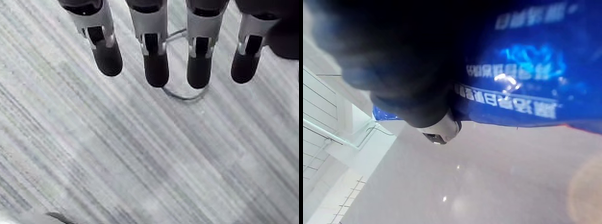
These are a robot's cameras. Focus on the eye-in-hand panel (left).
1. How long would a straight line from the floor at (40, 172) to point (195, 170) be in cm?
30.5
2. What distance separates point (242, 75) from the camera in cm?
16.1
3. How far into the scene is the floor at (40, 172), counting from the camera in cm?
58.2
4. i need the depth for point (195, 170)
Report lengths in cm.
64.4
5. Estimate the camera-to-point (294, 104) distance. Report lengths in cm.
74.7
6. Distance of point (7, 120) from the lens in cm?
59.1
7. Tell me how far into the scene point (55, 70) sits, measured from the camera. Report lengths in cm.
62.6
